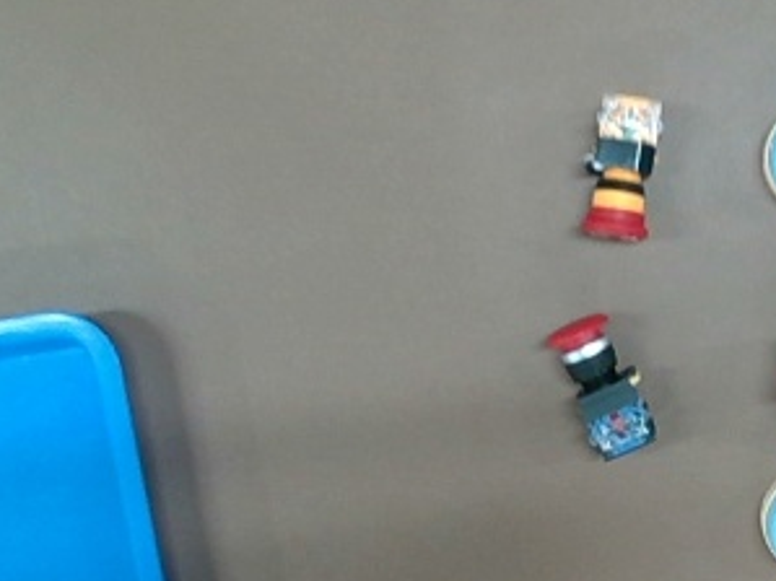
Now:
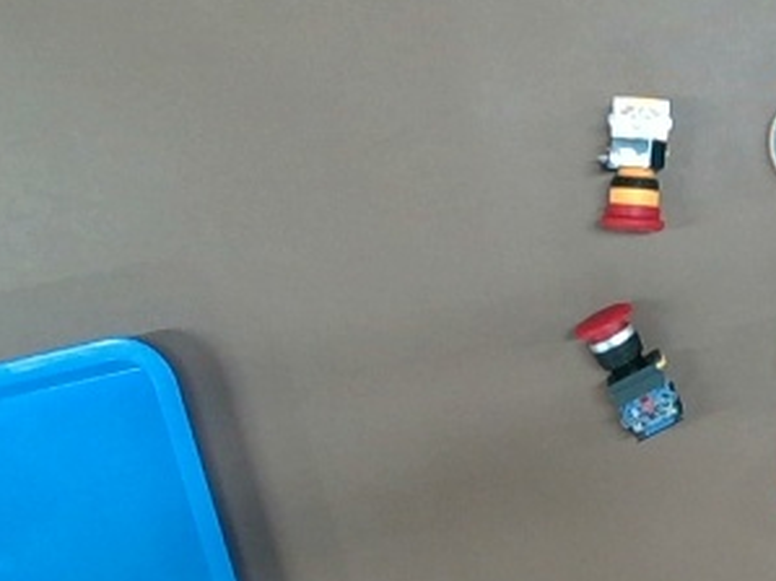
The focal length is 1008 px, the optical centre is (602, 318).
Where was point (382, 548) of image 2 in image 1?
[325, 560]
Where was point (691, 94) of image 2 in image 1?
[685, 100]
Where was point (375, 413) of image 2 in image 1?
[329, 414]
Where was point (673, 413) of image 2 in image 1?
[644, 434]
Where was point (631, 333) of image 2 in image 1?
[606, 345]
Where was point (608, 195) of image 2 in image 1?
[591, 199]
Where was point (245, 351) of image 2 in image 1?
[197, 338]
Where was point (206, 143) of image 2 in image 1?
[175, 117]
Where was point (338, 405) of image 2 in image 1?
[291, 403]
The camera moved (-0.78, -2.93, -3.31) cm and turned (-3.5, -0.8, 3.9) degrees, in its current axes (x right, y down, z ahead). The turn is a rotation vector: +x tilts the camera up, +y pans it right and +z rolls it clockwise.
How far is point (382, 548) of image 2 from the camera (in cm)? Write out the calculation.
Match in image 1: (325, 560)
Lens distortion: small
Corrected for the turn = (325, 560) rotated by (3.5, 0.8, -3.9) degrees = (358, 512)
Shift in y = 512 - 548 = -36 px
Pixels from centre = 512 - 318 = 194 px
Depth = (focal length × move down - pixels from centre × move ahead) / shift = (1008 × (-2.93) - 194 × (-3.31)) / (-36) = (-2953.44 - (-642.14)) / (-36) = -2311.3 / (-36) = 64.2 cm
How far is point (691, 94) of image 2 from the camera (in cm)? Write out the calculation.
Match in image 1: (685, 100)
Lens distortion: small
Corrected for the turn = (685, 100) rotated by (3.5, 0.8, -3.9) degrees = (683, 29)
Shift in y = 29 - 94 = -65 px
Pixels from centre = 29 - 318 = -289 px
Depth = (focal length × move down - pixels from centre × move ahead) / shift = (1008 × (-2.93) - (-289) × (-3.31)) / (-65) = (-2953.44 - 956.59) / (-65) = -3910.03 / (-65) = 60.2 cm
